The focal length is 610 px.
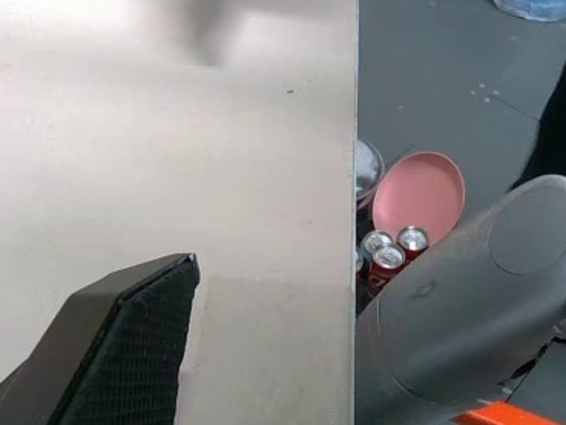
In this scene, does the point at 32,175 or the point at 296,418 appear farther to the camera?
the point at 32,175

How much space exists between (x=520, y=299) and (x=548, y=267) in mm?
23

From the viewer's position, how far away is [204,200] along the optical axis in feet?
0.508

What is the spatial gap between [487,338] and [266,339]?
0.222 meters

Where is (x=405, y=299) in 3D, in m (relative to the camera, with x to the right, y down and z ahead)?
(0.078, 0.055, 0.376)

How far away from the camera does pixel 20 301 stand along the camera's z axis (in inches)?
5.27

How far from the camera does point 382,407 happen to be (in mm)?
393

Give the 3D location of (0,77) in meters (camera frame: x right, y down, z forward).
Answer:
(-0.082, -0.040, 0.190)

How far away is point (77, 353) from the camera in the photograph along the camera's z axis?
7.0 centimetres

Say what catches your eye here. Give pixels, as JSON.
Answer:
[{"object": "pink bowl", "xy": [416, 192]}]

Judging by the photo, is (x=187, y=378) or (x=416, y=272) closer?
(x=187, y=378)

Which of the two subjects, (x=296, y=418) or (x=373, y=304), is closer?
(x=296, y=418)

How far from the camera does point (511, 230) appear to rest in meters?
0.306

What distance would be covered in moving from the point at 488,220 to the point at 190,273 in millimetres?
263

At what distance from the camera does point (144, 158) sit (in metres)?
0.165

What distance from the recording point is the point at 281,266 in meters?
0.140

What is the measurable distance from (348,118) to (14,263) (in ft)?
0.311

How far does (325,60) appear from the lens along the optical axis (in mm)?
196
